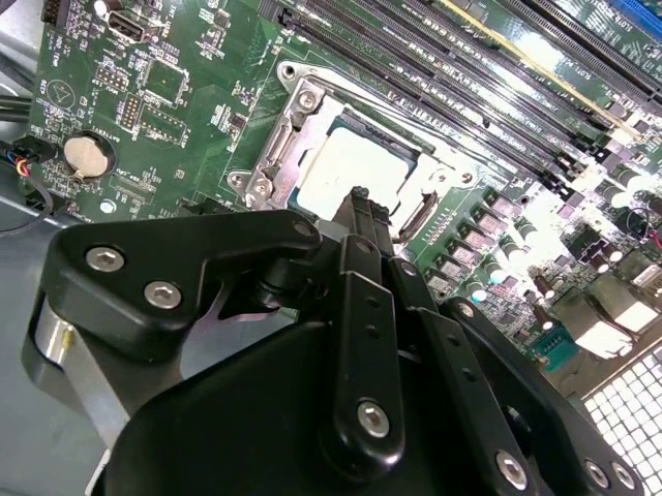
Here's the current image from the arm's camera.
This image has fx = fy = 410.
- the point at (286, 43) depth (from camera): 167 millimeters
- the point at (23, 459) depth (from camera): 128 millimeters
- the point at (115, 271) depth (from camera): 70 millimeters
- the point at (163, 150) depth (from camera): 192 millimeters
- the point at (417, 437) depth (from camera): 72 millimeters
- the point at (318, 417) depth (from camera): 66 millimeters
